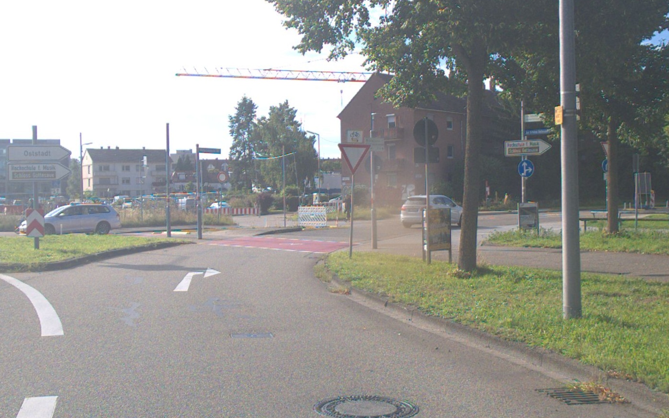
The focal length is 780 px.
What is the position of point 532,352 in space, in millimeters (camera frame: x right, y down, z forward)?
(1907, 1323, 7609)

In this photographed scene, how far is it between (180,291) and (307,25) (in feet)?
18.7

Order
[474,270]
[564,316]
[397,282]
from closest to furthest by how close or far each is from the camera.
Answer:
1. [564,316]
2. [397,282]
3. [474,270]

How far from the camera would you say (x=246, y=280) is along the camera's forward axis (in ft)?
49.7

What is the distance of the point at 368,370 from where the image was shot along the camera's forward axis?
7.03 m

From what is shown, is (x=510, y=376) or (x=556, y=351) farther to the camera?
(x=556, y=351)

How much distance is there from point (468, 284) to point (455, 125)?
68044 millimetres

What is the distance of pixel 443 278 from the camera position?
13927 millimetres

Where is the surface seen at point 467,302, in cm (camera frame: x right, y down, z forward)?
(183, 123, 1085)

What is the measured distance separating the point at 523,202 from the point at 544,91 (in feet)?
178

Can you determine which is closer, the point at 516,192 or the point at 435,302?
the point at 435,302

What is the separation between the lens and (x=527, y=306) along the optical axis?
10012 mm

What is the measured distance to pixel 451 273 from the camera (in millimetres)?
14349

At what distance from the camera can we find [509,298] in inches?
439

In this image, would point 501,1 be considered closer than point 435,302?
No

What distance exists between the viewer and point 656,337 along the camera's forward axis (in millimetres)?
7727

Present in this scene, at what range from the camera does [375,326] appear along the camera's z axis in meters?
9.70

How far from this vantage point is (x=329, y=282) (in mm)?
14852

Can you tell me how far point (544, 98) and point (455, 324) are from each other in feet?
26.7

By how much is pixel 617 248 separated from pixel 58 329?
586 inches

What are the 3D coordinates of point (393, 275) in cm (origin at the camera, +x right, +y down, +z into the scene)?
(110, 118, 1462)

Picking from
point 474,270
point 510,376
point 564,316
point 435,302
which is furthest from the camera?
point 474,270

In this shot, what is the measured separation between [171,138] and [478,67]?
2093cm
